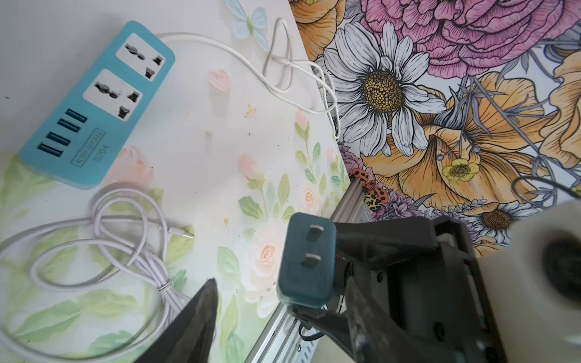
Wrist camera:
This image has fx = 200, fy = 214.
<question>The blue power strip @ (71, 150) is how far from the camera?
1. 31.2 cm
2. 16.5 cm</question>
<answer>2.</answer>
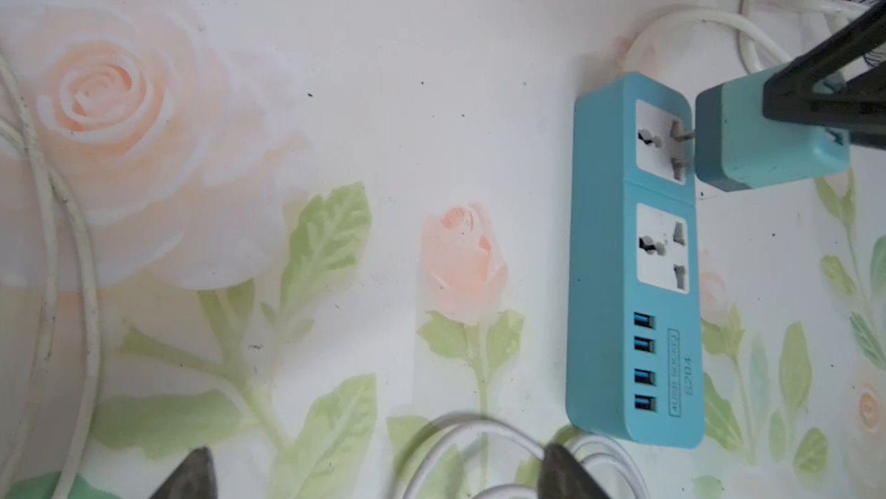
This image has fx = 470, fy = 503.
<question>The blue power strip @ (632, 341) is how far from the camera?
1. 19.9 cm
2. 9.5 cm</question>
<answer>1.</answer>
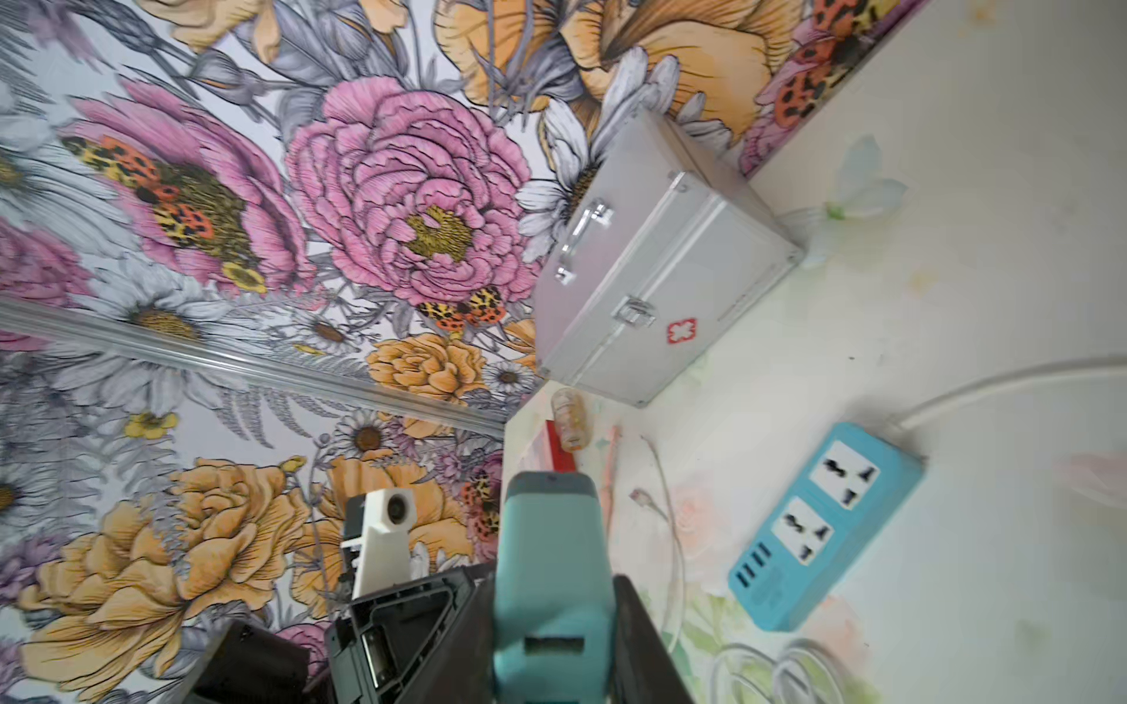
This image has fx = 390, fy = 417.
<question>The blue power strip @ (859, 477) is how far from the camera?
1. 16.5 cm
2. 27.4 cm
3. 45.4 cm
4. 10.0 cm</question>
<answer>2.</answer>
